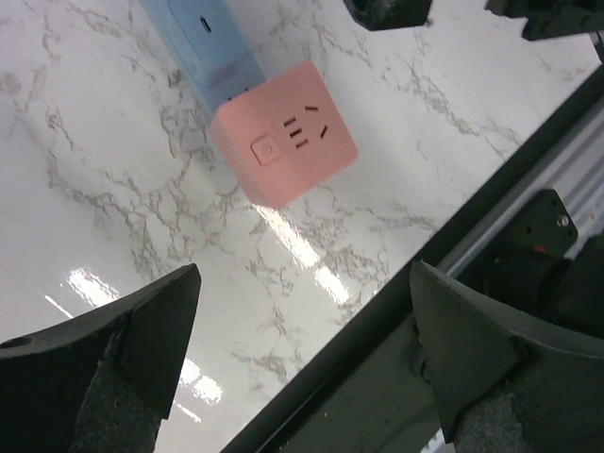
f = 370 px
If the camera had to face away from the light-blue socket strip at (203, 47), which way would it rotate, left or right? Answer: Right
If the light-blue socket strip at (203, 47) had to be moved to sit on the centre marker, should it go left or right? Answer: Right
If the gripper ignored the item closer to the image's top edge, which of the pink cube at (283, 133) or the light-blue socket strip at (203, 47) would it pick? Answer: The pink cube
